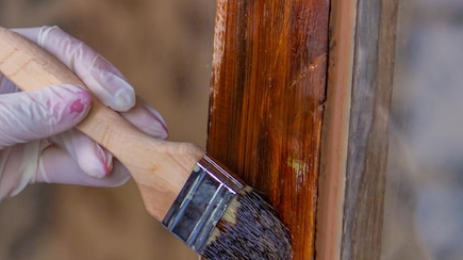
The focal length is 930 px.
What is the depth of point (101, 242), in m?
0.70
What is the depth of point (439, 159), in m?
0.49
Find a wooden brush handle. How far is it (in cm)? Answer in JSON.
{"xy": [99, 123], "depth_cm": 49.3}
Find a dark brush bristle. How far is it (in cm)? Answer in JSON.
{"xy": [250, 246], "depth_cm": 46.3}
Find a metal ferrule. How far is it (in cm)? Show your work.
Location: (201, 204)
Edge pixels: (182, 240), (220, 166)
Span in pixels = sqrt((220 - 182)^2 + (240 - 166)^2) = 83 px
Real span ≈ 4.1 cm
Distance from the camera = focal length * real span / span in pixels = 930 * 4.1 / 83 = 45.9 cm
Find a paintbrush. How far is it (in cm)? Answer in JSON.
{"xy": [167, 177], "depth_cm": 46.6}
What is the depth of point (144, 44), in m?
0.69
